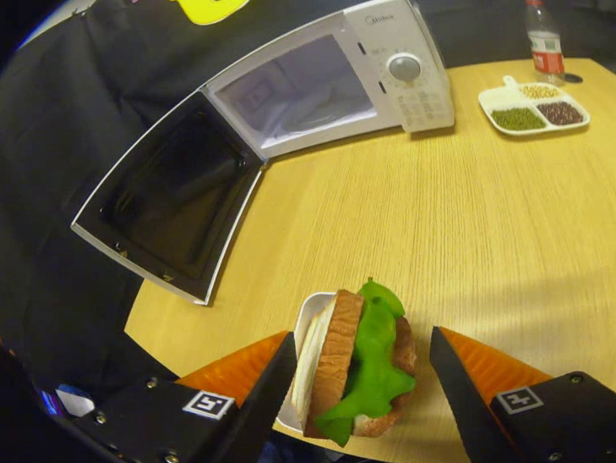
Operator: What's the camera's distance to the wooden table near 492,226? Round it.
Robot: 23 centimeters.
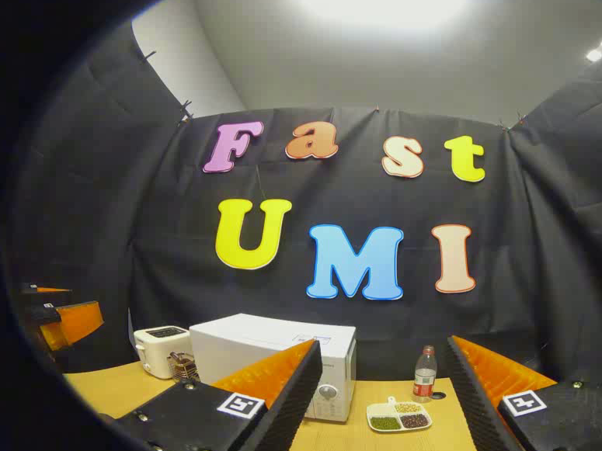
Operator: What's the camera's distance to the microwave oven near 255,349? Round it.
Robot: 51 centimeters.
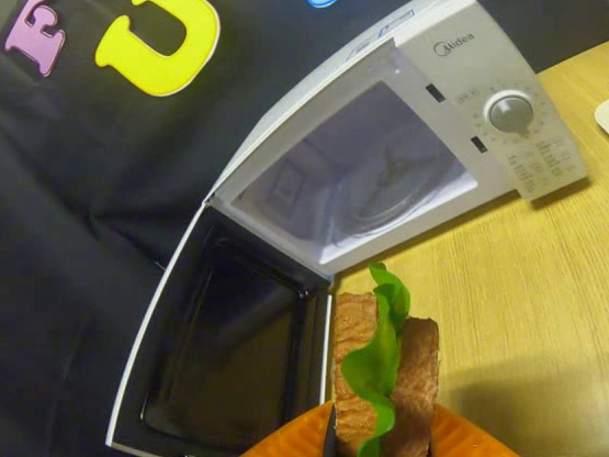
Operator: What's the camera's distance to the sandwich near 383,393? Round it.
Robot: 10 centimeters.
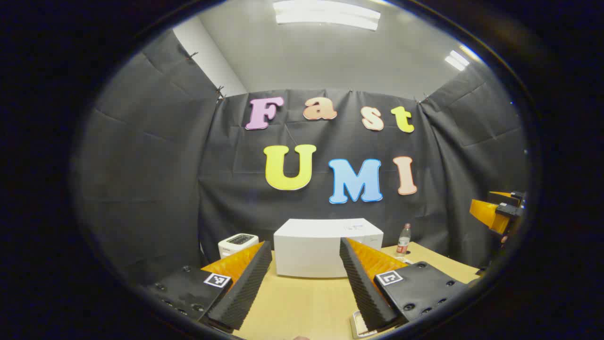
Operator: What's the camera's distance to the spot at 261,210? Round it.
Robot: 93 centimeters.
